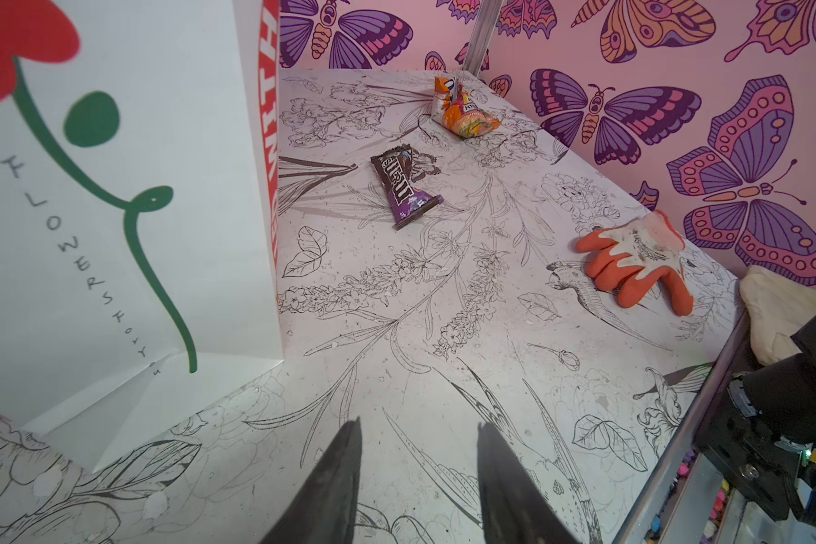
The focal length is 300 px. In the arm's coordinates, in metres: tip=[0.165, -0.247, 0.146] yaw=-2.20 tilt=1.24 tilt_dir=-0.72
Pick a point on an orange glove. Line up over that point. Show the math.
Orange glove: pixel (639, 257)
Spot straight below the gripper: (364, 506)
Error right in the image ≈ 0.333 m
Error up in the image ≈ 0.258 m
Image right, in the arm's axes = (cos(yaw), sin(yaw)) = (cos(-2.20), sin(-2.20)) = (-0.589, -0.808)
Image up, in the arm's axes = (-sin(yaw), cos(yaw)) = (0.808, -0.589)
Move = error right × image right + error up × image up = 0.333 × (-0.589, -0.808) + 0.258 × (0.808, -0.589) = (0.012, -0.421) m
Target = tip + move = (0.165, -0.247) + (0.012, -0.421) = (0.177, -0.668) m
Length of the move = √(0.012² + (-0.421)²) = 0.421 m
Lined up already (within 0.02 m)? 0.421 ≥ 0.02, so no
